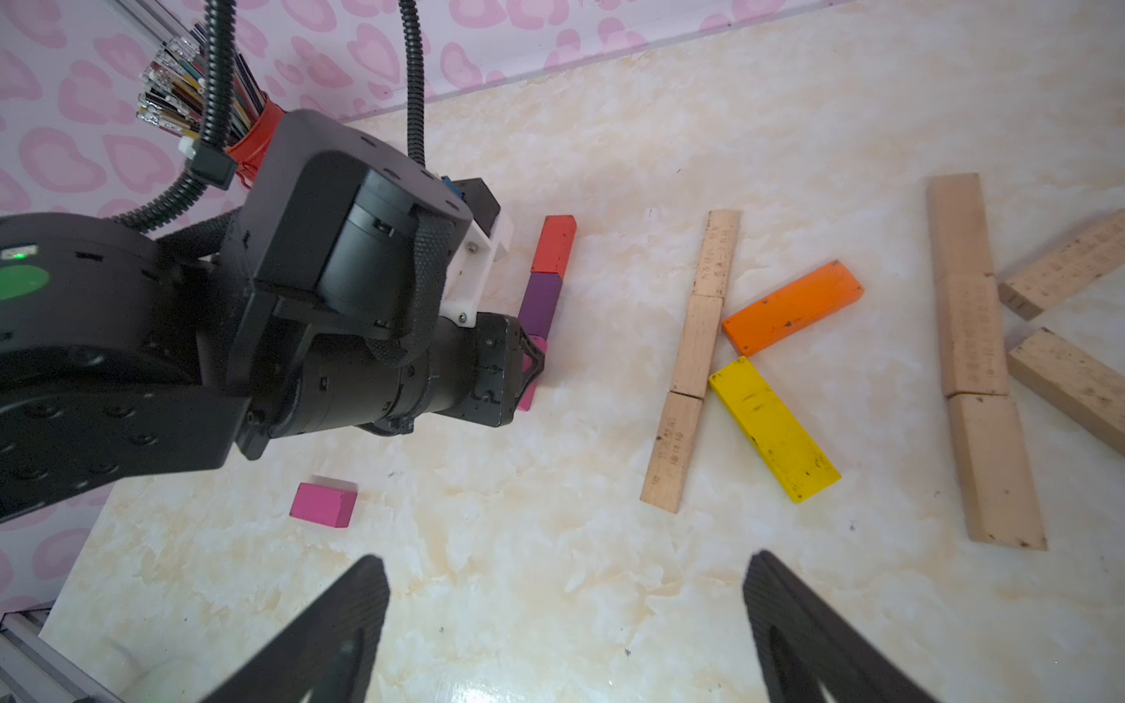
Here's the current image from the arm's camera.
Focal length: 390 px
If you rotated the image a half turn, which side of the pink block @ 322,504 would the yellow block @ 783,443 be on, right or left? Left.
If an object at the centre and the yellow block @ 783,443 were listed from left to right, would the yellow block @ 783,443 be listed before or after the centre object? After.
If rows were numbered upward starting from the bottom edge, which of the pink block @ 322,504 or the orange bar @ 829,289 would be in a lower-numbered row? The pink block.
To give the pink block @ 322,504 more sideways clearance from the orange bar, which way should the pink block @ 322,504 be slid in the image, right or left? Left.
